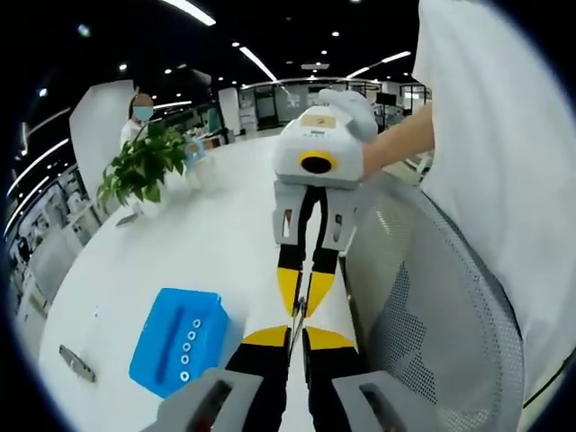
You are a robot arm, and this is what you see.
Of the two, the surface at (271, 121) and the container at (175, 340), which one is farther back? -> surface at (271, 121)
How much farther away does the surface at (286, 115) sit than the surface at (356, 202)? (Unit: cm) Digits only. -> 517.9
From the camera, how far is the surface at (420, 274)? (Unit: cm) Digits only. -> 20.3
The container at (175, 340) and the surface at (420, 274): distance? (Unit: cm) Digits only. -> 37.5
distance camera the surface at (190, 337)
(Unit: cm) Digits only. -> 23.0
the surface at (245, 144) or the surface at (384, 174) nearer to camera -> surface at (384, 174)
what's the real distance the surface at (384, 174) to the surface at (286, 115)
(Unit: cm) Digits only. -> 634.3
